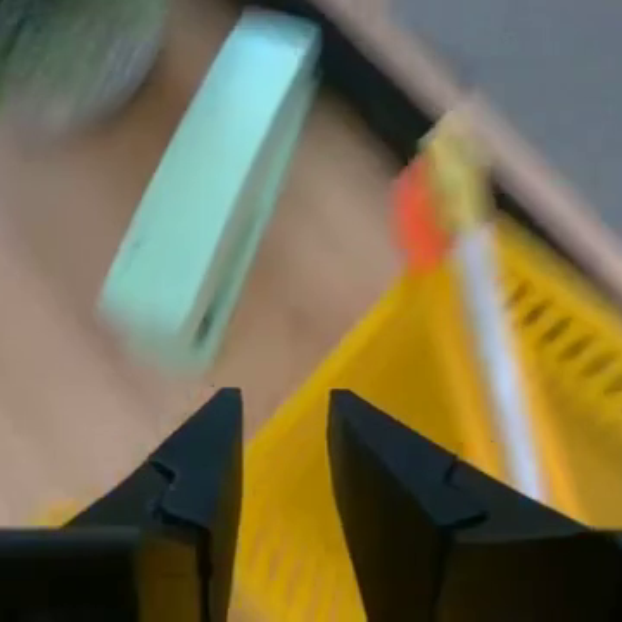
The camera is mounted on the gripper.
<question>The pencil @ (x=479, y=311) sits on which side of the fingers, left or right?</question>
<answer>Right!</answer>
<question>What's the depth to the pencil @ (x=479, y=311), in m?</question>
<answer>About 0.137 m from the camera.</answer>
